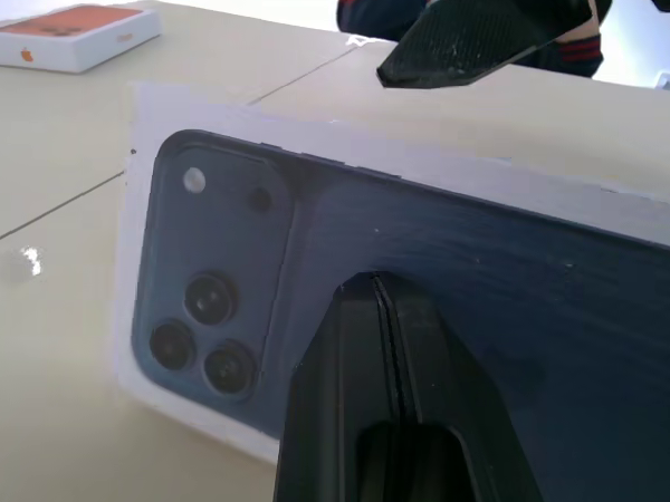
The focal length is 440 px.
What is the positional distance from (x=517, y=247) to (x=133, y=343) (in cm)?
10.7

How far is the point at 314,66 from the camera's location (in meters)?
0.483

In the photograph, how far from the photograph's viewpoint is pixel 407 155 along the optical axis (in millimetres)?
101

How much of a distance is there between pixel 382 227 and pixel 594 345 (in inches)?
2.03

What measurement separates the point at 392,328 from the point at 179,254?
7.1cm

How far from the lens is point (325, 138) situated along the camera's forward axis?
0.347 ft

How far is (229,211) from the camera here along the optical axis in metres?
0.113

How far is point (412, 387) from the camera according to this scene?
62 mm

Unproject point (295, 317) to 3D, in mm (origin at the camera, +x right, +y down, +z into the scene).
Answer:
(-10, 17, 112)

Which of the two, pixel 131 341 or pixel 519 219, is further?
pixel 131 341

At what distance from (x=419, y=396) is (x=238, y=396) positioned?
0.075m

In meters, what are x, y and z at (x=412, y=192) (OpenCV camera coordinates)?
(0.018, -0.013, 0.099)

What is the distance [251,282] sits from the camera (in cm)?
11.4

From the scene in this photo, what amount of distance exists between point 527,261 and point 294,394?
0.189ft

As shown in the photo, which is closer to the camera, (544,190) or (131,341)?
(544,190)

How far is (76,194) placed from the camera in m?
0.247

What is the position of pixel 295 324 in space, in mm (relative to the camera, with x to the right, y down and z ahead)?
(-10, 19, 113)

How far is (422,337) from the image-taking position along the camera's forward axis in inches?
2.73

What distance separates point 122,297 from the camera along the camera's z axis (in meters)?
0.127
